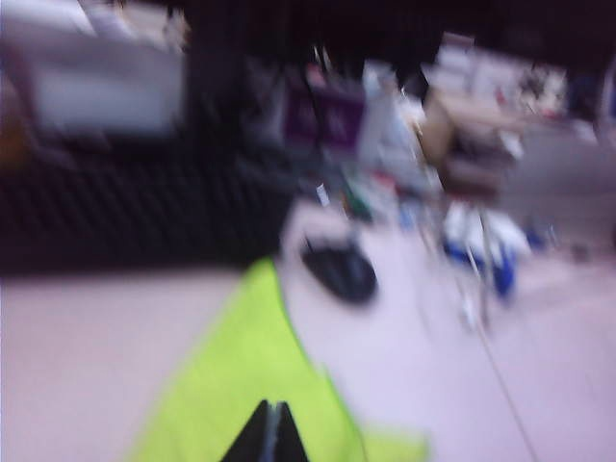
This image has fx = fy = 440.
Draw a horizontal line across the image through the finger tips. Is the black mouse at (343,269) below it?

No.

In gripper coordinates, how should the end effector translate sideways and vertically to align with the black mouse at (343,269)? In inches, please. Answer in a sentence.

To line the gripper up with the black mouse at (343,269) in its own frame, it should move 1.4 inches to the right and 7.0 inches down.

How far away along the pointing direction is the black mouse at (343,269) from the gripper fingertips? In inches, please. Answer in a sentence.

Ignoring sideways offset, the black mouse at (343,269) is ahead of the fingertips along the gripper's pointing direction by 12.5 inches.

